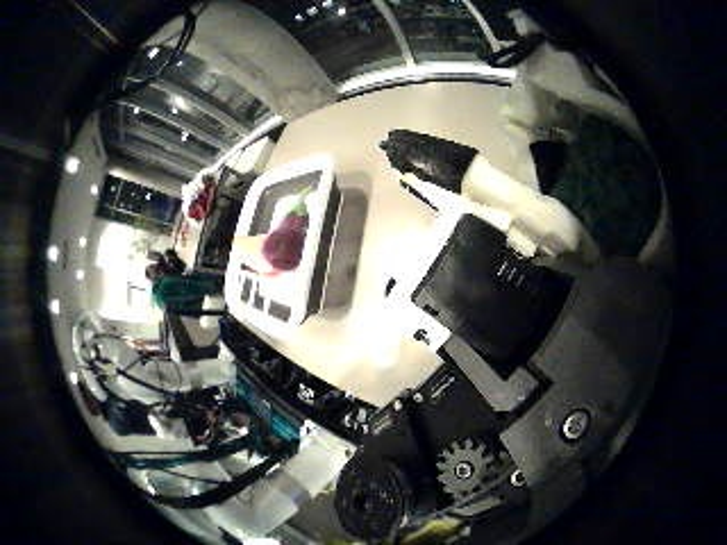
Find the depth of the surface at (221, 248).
approx. 210.6 centimetres

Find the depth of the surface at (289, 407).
approx. 33.5 centimetres

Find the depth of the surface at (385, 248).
approx. 35.7 centimetres

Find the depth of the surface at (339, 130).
approx. 48.8 centimetres

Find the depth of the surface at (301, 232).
approx. 33.3 centimetres

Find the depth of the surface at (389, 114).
approx. 41.0 centimetres

